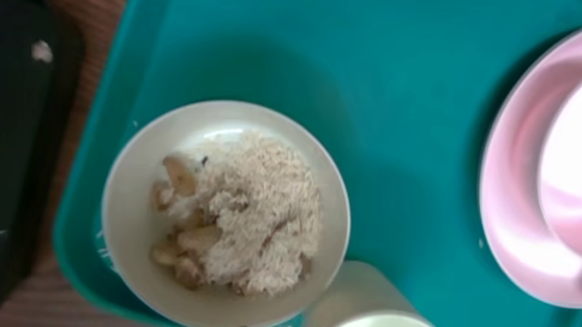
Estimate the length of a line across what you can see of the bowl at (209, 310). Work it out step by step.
Physical span ~ 12.0 cm
Edge pixels: (102, 216), (349, 216)
Apparent span = 349 - 102 = 247 px
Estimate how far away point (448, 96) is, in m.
0.239
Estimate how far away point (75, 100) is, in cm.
21.0
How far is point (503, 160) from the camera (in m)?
0.247
